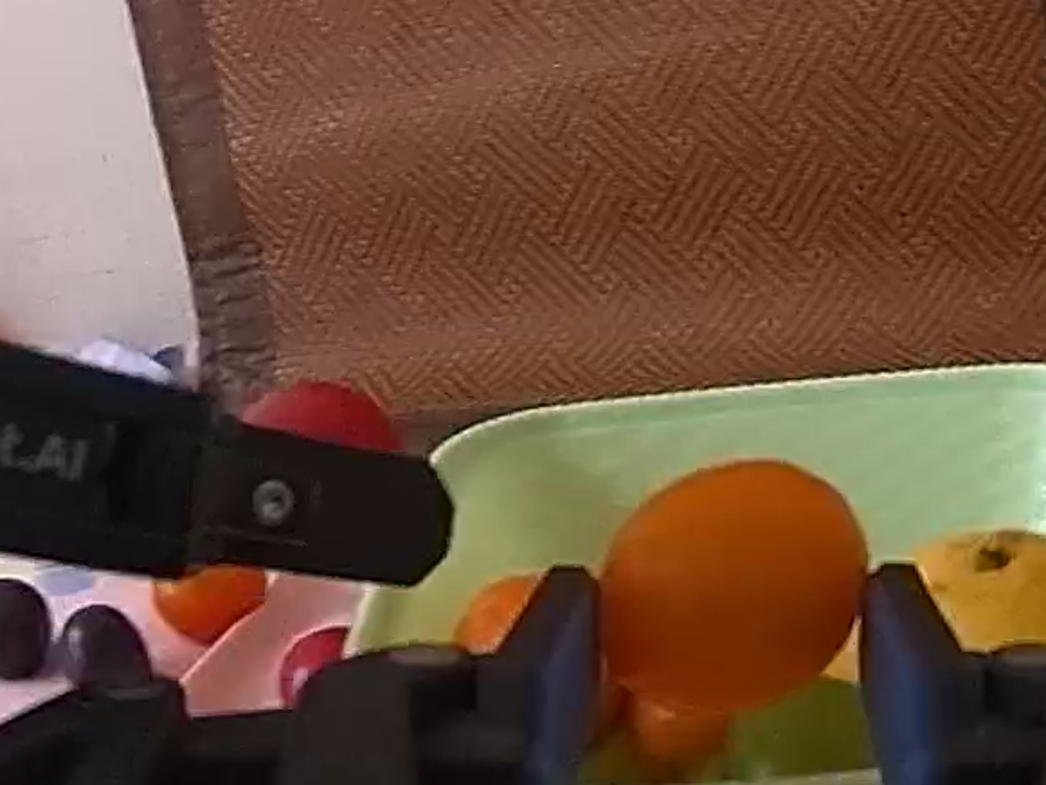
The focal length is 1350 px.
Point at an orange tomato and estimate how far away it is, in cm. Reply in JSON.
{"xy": [739, 575], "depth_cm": 13.6}
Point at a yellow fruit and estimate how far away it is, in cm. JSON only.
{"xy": [1000, 591], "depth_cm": 21.4}
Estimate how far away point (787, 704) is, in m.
0.201
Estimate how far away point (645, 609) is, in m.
0.136
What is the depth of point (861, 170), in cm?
48.0
